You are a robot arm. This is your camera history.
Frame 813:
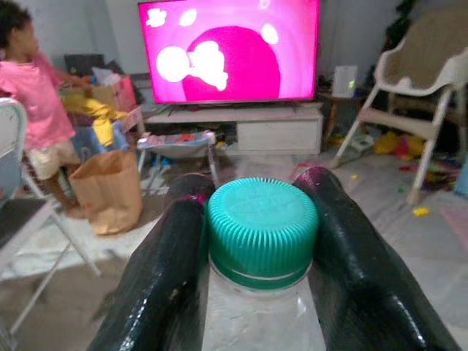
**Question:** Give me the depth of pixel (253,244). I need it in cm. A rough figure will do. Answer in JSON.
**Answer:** {"result_cm": 7}

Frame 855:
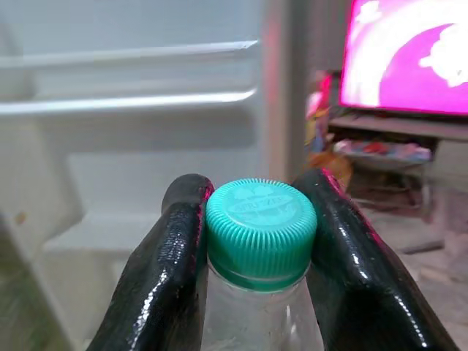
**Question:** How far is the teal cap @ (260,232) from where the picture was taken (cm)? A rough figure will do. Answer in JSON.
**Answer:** {"result_cm": 7}

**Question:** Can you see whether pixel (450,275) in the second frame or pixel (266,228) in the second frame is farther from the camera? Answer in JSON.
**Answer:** {"result": "pixel (450,275) in the second frame"}

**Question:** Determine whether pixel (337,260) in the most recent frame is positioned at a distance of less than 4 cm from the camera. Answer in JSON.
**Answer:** {"result": false}

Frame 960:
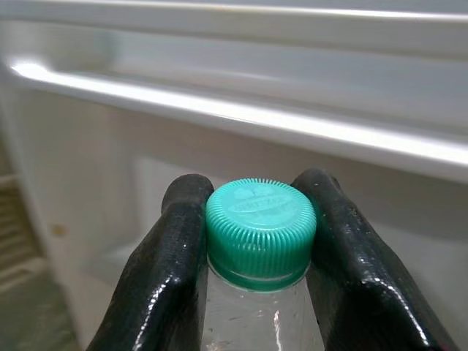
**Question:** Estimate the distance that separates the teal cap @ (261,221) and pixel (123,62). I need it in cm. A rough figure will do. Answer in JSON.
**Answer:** {"result_cm": 21}

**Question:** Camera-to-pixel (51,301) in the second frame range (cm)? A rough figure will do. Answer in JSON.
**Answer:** {"result_cm": 48}

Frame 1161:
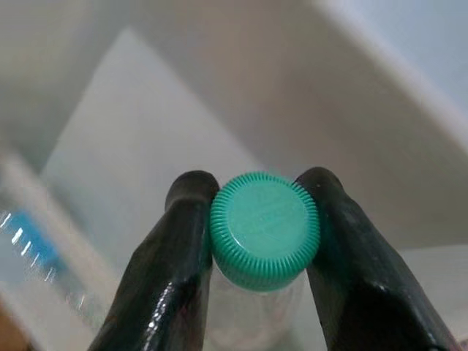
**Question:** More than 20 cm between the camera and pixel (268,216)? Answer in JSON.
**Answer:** {"result": false}

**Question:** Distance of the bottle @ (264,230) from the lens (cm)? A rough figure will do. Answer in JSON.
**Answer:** {"result_cm": 7}

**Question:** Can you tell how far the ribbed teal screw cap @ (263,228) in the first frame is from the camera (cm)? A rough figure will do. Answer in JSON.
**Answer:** {"result_cm": 7}

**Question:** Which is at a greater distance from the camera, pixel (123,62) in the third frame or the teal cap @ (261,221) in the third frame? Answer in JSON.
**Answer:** {"result": "pixel (123,62) in the third frame"}

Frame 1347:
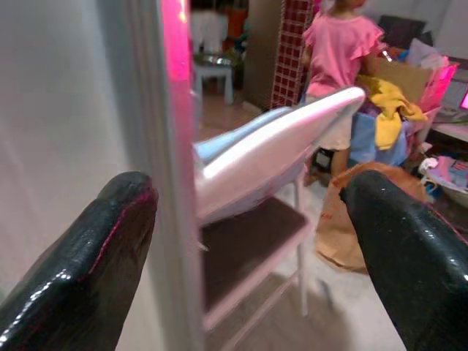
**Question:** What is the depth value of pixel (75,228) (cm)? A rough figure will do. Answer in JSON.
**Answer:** {"result_cm": 7}

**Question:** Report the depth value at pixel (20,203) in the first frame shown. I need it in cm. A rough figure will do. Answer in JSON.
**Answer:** {"result_cm": 97}

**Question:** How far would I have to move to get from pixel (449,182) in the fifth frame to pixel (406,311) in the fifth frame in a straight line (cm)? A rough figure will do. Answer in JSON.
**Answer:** {"result_cm": 121}

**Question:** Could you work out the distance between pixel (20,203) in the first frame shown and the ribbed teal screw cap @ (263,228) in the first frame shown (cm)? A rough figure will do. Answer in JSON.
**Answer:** {"result_cm": 115}

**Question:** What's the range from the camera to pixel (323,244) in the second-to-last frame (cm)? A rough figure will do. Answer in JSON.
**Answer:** {"result_cm": 7}

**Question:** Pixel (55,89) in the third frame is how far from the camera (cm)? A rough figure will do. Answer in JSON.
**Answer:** {"result_cm": 19}

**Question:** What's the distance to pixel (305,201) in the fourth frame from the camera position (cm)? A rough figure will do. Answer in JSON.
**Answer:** {"result_cm": 8}

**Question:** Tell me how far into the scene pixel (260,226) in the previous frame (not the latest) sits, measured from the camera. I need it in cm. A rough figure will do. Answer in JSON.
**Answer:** {"result_cm": 7}

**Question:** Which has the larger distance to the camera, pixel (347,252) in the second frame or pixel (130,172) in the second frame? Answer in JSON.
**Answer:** {"result": "pixel (130,172) in the second frame"}

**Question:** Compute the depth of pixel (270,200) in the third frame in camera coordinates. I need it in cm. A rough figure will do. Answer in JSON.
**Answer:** {"result_cm": 8}

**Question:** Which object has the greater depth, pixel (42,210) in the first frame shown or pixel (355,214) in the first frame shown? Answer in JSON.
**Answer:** {"result": "pixel (42,210) in the first frame shown"}

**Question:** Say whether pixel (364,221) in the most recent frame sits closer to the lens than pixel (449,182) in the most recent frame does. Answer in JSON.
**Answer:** {"result": true}

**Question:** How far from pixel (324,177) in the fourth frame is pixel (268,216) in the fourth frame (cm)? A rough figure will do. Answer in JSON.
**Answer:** {"result_cm": 2}

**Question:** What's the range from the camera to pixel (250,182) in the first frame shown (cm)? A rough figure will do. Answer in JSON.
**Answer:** {"result_cm": 9}

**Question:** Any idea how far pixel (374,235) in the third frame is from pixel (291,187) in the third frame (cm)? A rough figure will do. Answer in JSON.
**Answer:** {"result_cm": 3}

